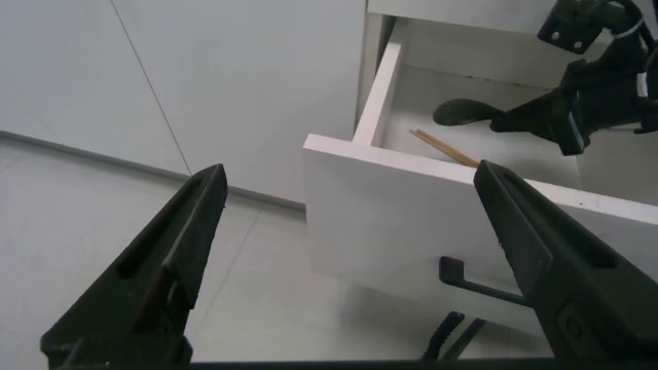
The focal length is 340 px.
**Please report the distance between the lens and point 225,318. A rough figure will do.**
roughly 748 mm

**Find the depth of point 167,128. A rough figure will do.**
roughly 723 mm

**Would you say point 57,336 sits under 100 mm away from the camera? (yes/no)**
yes

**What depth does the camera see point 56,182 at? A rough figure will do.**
roughly 974 mm

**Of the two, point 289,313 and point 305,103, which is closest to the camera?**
point 305,103

